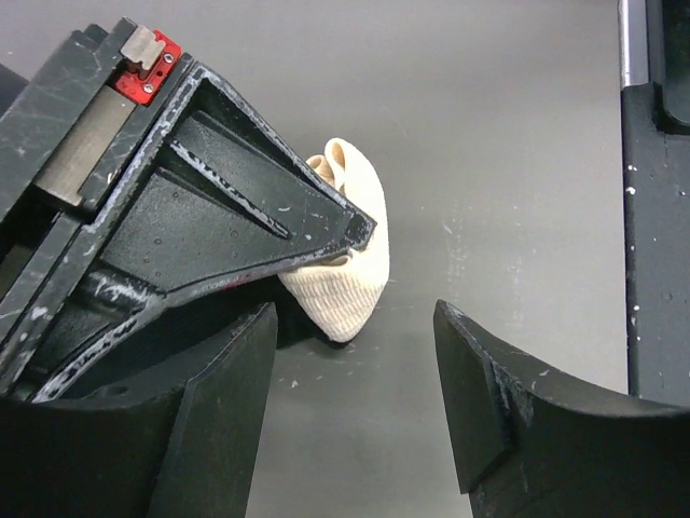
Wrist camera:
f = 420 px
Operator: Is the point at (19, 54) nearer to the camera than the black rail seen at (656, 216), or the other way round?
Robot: black rail seen at (656, 216)
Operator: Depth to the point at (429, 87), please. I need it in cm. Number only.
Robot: 19.9
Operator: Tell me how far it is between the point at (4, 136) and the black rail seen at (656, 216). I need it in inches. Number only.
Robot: 8.6
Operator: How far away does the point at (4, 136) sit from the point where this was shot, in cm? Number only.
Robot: 8.2
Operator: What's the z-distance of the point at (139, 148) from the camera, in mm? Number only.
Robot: 101
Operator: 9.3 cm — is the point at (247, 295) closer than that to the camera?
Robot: no
